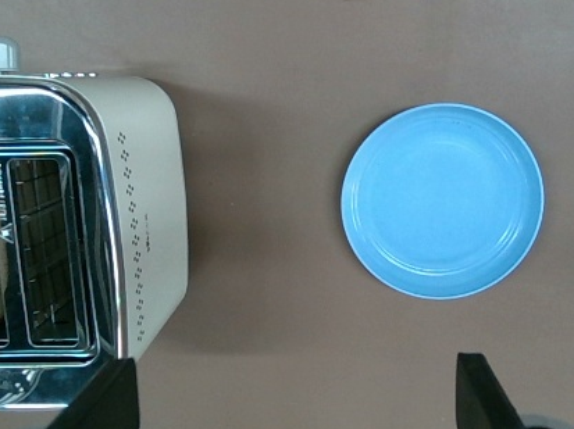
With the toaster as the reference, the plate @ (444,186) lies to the right in the picture.
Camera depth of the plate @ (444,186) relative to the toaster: farther.
